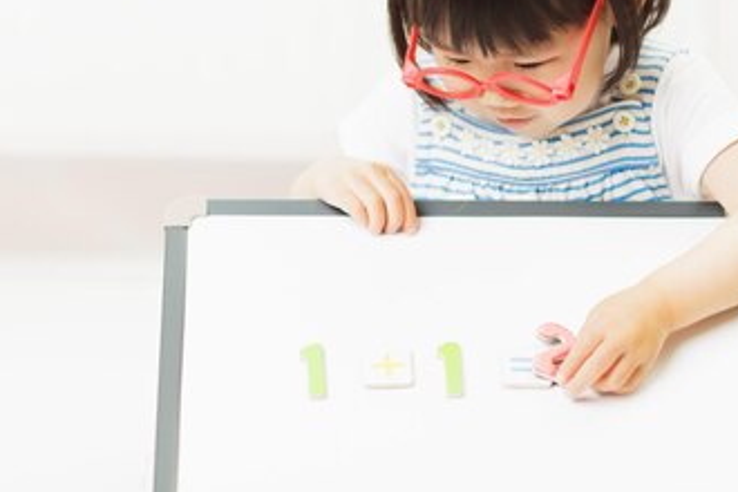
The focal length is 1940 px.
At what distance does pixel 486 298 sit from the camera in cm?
133

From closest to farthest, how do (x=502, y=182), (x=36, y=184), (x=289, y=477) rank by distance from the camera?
(x=289, y=477)
(x=502, y=182)
(x=36, y=184)

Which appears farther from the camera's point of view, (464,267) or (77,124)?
(77,124)

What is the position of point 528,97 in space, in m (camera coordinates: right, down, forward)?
(0.11, -0.10, 1.30)

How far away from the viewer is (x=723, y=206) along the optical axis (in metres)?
1.38

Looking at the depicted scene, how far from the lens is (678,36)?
6.31 ft

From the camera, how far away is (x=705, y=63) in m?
1.43

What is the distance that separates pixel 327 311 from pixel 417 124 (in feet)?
0.68

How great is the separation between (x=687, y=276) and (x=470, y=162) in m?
0.22

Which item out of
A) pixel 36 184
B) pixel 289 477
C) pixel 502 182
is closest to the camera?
pixel 289 477

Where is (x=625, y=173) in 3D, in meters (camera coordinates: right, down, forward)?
(0.19, -0.05, 1.43)

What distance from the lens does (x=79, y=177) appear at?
1952mm

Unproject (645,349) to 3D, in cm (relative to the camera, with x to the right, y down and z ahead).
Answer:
(18, 7, 126)

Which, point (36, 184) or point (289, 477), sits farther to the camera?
point (36, 184)

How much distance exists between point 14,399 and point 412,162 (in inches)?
15.3

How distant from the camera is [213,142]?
1967mm

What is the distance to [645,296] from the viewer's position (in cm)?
127

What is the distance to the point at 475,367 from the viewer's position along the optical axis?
1.29 m

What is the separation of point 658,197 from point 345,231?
0.25 metres

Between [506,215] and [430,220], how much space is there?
5 cm

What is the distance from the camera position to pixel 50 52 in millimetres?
2000

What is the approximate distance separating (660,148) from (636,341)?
23 cm

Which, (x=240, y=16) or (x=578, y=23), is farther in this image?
(x=240, y=16)
